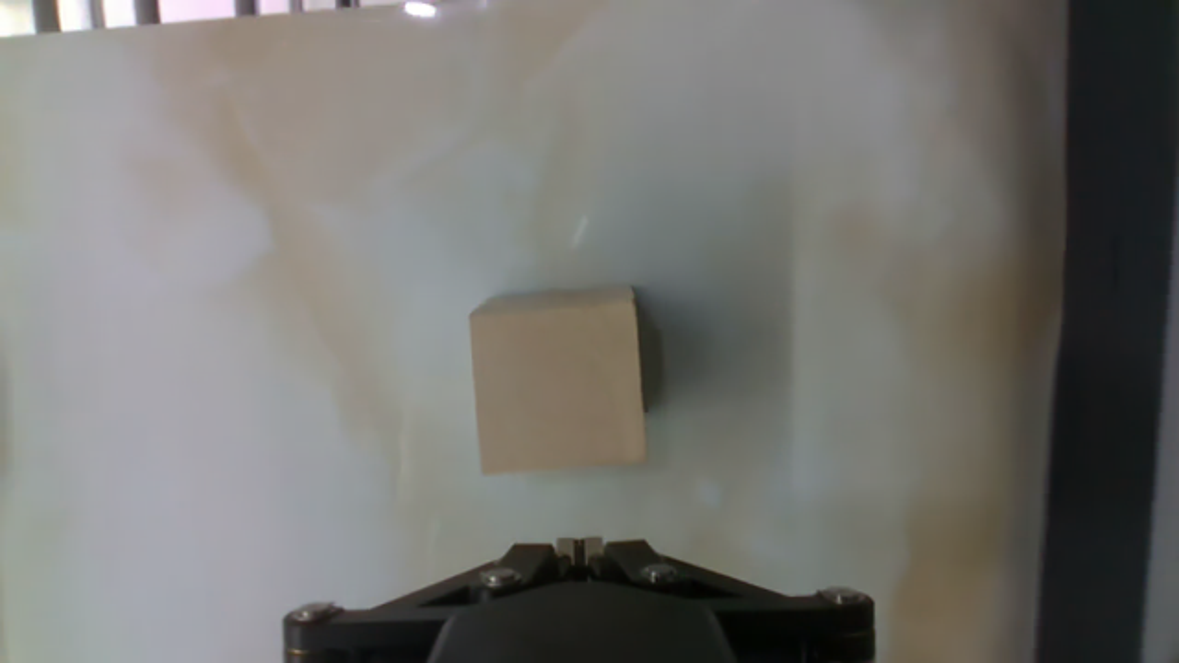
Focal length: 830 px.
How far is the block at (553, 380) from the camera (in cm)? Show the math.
True size ≈ 5.7 cm
Endpoints: (476, 386), (640, 374)
Apparent size = √((640 − 476)² + (386 − 374)²) = 164 px
Distance from the camera = focal length × true size / apparent size = 830 × 5.7 / 164 = 28.8 cm
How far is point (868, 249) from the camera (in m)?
0.347
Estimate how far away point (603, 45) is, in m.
0.334
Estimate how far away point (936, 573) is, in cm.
36.7
